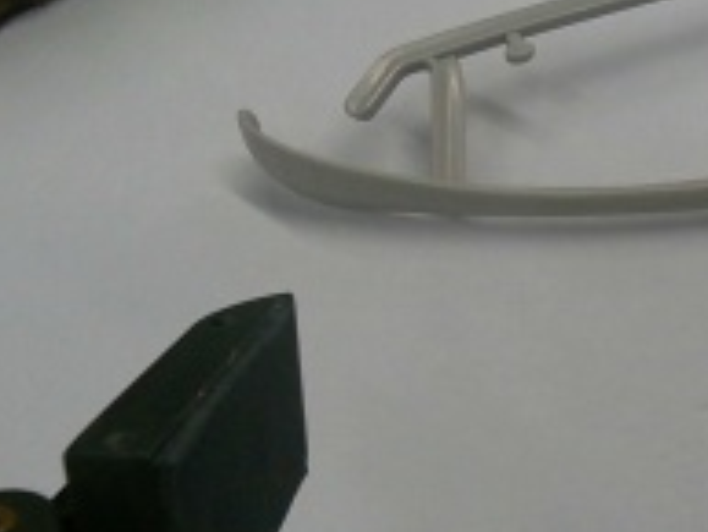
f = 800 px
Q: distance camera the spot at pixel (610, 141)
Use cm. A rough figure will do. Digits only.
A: 26
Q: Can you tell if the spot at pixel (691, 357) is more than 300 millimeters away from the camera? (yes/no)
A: no
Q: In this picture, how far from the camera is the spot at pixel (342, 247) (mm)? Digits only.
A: 255
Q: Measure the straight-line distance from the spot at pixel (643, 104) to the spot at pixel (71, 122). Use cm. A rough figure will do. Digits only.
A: 21
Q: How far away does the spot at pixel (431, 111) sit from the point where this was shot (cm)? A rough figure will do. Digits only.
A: 29
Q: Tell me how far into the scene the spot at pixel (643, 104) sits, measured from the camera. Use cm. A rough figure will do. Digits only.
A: 27
